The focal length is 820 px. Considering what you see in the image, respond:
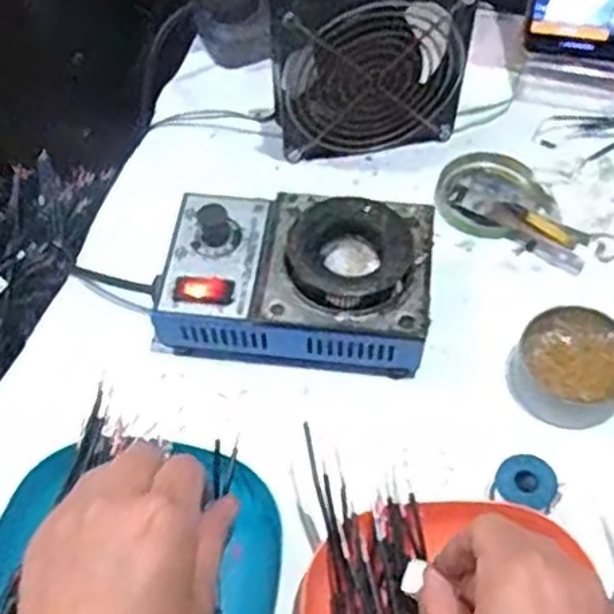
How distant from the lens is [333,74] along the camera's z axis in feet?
1.673

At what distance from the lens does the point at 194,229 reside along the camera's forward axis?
478 mm

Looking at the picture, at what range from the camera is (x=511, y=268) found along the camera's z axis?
1.667 feet

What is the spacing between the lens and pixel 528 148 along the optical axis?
56.7 cm

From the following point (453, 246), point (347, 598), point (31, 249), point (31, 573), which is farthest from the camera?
point (31, 249)

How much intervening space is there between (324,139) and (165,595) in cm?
33.2

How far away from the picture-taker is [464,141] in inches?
22.40

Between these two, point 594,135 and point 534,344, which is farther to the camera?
point 594,135

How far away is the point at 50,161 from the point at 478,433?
21.31 inches

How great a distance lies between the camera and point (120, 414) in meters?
0.415

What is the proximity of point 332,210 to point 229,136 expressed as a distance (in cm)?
14.7

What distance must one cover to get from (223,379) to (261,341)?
0.039 metres

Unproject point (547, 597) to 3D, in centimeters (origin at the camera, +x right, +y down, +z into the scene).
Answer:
(8.9, 10.8, 30.1)

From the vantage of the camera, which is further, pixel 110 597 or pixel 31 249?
pixel 31 249

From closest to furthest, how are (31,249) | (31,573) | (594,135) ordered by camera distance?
(31,573)
(594,135)
(31,249)

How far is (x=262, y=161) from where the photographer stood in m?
0.563

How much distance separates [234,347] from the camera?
0.456 m

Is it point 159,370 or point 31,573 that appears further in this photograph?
point 159,370

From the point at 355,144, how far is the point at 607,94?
0.182 metres

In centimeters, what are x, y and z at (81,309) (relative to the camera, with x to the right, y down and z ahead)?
(-13.5, 0.2, 49.0)

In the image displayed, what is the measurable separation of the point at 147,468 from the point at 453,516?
0.477 ft

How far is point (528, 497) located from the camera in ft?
1.326

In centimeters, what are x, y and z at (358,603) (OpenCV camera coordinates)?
(2.4, 13.7, 37.2)
